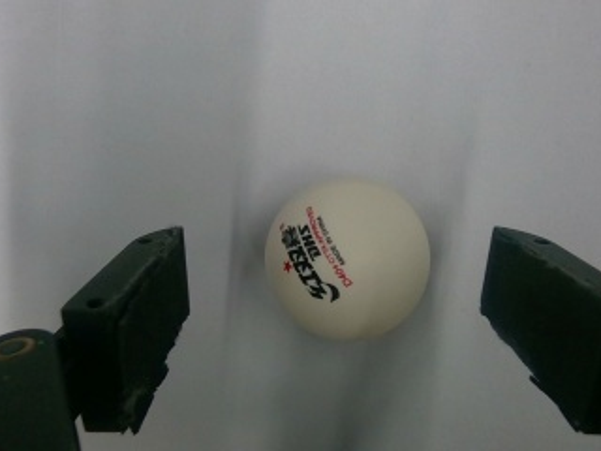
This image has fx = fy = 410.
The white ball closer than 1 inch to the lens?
No

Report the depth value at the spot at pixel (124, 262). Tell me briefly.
About 3.1 inches from the camera.

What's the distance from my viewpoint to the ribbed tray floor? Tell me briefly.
I can't tell, because I don't see any ribbed tray floor.

